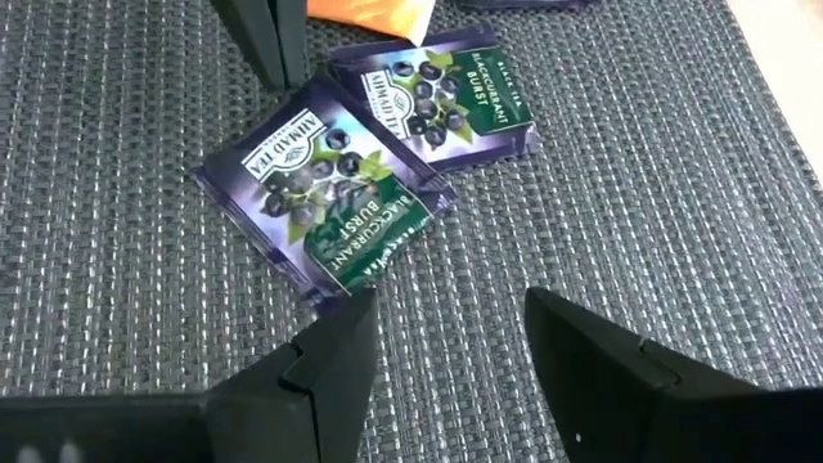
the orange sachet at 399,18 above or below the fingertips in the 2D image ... above
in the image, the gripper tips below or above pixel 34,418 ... above
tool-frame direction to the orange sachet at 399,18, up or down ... up
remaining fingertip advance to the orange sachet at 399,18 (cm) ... 11.6
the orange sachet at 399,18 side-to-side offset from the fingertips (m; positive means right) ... -0.020
